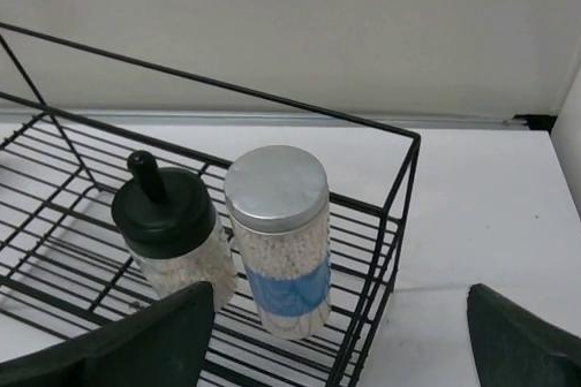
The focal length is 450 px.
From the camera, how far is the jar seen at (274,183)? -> Approx. 24.7 centimeters.
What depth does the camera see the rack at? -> Approx. 54.5 centimeters.
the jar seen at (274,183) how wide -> Approx. 5.3 centimeters.
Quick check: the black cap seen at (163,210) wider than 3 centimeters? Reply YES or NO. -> YES.
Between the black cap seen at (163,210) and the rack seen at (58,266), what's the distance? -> Approx. 36.1 centimeters.
